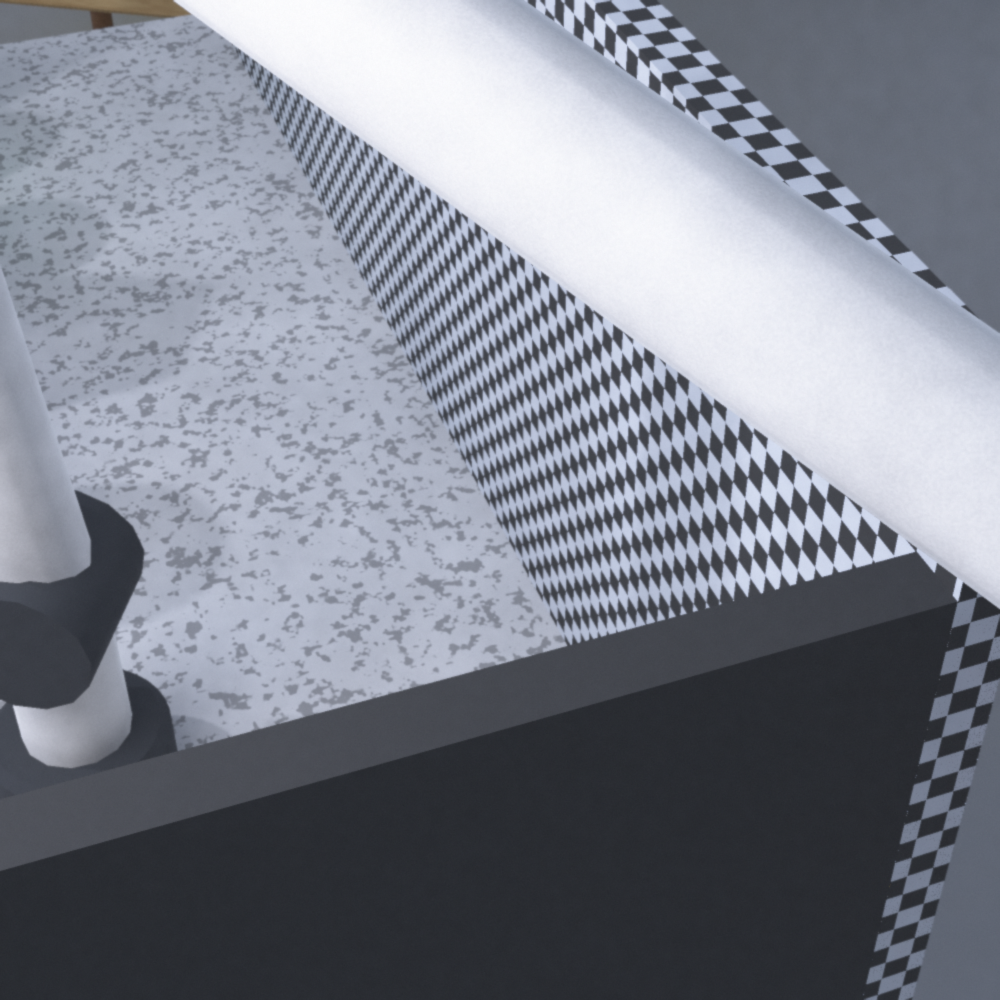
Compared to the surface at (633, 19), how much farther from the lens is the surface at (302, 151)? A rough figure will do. 20in.
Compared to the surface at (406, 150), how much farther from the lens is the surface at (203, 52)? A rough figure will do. 34in.
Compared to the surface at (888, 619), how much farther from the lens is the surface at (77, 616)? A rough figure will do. 7in.
